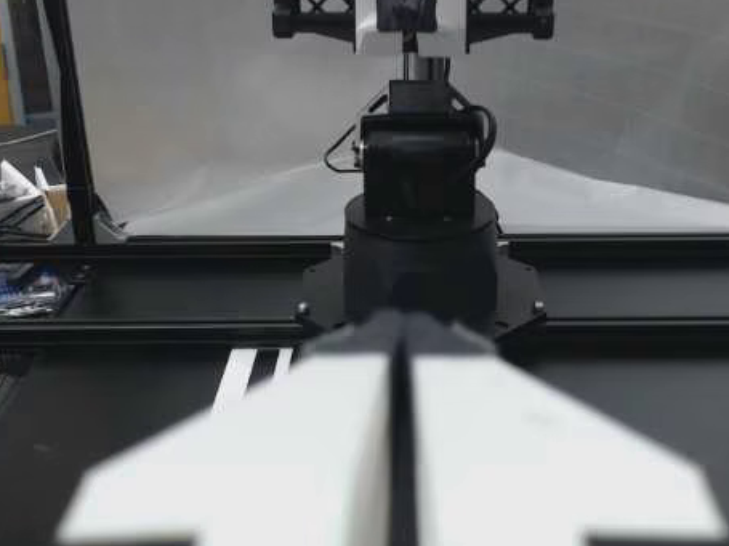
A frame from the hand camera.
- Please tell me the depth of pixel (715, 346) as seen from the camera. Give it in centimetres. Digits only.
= 74.6
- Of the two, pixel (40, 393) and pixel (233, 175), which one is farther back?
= pixel (233, 175)
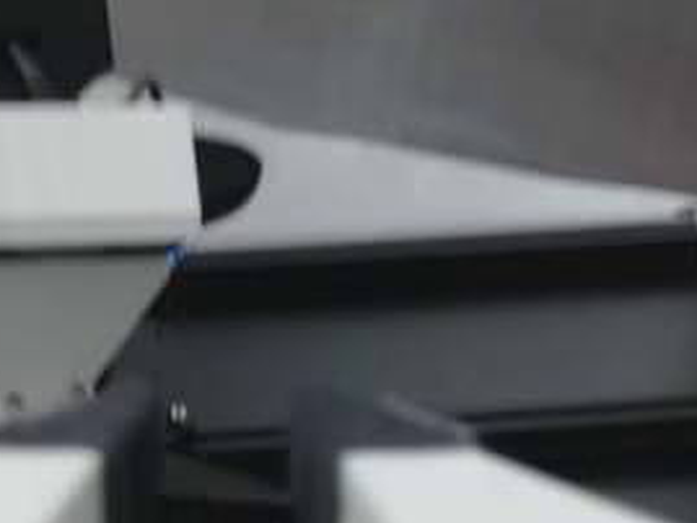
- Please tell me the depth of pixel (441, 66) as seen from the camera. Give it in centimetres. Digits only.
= 94.7
